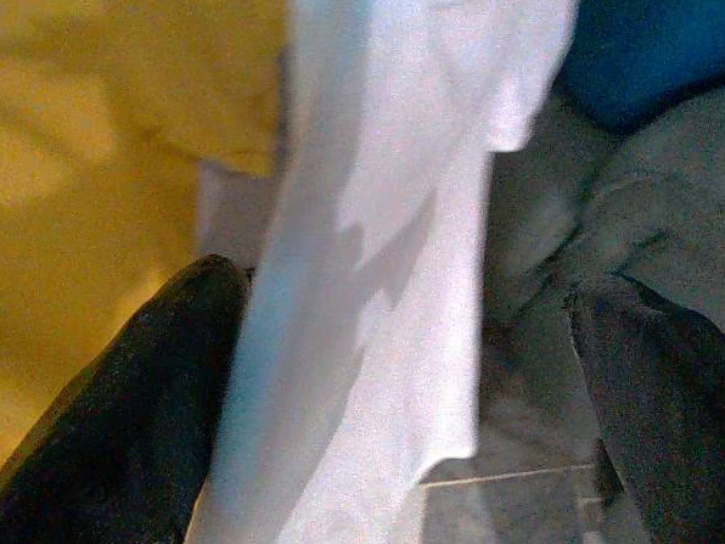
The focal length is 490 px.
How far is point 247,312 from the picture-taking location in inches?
3.22

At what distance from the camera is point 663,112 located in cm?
38.5

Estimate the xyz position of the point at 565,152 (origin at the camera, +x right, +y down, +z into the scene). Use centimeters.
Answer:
(18.7, -11.0, 45.0)

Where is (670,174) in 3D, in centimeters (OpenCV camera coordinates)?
(22.1, -7.0, 34.9)

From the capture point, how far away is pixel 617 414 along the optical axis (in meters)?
0.086

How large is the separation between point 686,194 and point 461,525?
0.540 metres

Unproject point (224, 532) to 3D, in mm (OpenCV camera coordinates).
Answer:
(-22, 42, 79)

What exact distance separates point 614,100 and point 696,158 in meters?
0.097

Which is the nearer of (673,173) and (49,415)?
(49,415)

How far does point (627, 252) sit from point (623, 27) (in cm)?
18.1

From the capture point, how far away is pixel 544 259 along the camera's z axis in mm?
510

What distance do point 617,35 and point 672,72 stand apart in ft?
0.176

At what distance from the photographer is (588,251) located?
45.2 centimetres

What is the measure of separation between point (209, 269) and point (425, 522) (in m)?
0.710

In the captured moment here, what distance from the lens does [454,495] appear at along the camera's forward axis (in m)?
0.704

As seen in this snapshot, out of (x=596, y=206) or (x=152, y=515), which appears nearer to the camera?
(x=152, y=515)

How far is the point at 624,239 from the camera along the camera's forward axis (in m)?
0.409

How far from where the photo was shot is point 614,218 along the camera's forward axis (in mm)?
402

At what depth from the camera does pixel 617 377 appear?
8.5 cm

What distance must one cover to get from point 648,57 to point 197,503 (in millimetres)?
430

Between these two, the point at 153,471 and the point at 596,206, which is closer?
the point at 153,471
